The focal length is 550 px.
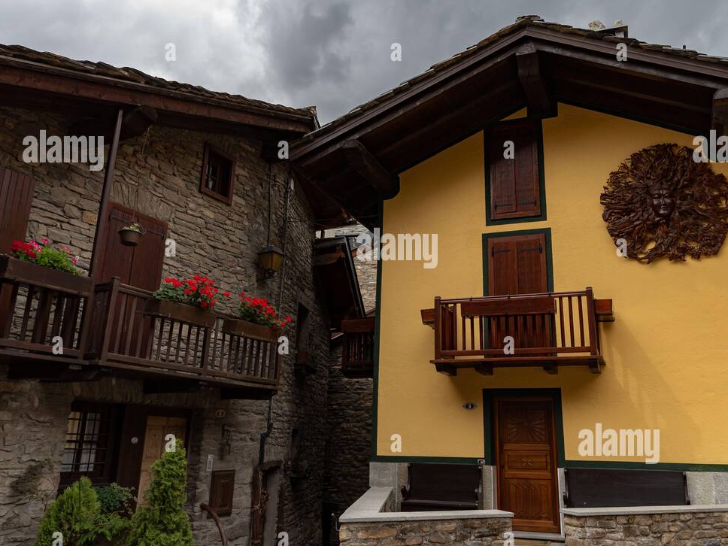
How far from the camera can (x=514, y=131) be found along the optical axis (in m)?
9.83

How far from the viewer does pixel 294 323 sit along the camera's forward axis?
40.2 ft

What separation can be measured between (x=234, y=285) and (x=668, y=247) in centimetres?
733

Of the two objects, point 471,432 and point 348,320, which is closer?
point 471,432

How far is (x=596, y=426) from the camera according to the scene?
7992mm

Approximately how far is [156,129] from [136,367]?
4.38 m

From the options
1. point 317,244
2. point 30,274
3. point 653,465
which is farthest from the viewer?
point 317,244

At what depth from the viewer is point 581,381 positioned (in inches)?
324

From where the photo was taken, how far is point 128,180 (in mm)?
8899

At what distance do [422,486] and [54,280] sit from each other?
589 cm

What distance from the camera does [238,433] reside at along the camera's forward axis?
32.0 ft

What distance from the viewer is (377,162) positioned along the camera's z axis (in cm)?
999

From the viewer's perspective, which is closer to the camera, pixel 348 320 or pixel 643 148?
pixel 643 148

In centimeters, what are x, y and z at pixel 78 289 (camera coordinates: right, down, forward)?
(-332, 19, 668)

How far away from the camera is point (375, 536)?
241 inches

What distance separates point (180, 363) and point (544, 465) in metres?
5.54

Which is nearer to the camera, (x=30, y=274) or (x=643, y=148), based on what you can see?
(x=30, y=274)

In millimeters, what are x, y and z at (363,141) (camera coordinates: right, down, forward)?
(5, -2305, 9804)

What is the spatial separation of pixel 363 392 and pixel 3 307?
412 inches

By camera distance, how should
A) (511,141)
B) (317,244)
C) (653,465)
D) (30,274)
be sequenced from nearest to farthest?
1. (30,274)
2. (653,465)
3. (511,141)
4. (317,244)

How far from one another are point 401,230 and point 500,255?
1904 mm

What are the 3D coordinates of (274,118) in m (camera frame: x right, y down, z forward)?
(-1.57, -2.72, 9.92)

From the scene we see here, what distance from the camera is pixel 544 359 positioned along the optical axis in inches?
305
